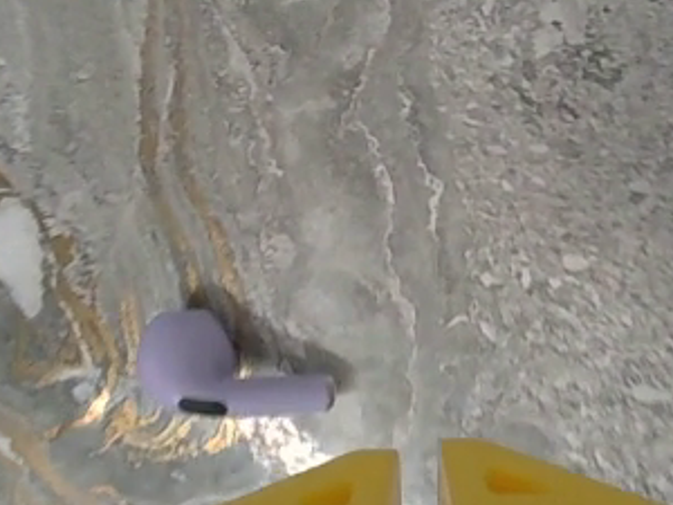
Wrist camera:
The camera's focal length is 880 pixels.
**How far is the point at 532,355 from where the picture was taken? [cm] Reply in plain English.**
Estimated at 13.7 centimetres.

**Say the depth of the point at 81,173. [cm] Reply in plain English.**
That's 15.7 centimetres.

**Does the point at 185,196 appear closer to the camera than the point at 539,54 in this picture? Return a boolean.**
False

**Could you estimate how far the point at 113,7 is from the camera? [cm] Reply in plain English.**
14.8 centimetres from the camera.

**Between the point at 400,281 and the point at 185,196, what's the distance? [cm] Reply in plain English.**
About 4.0 centimetres, straight-line.

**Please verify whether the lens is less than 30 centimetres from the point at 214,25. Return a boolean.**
True

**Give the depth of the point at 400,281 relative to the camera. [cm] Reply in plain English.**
Looks like 14.1 centimetres.

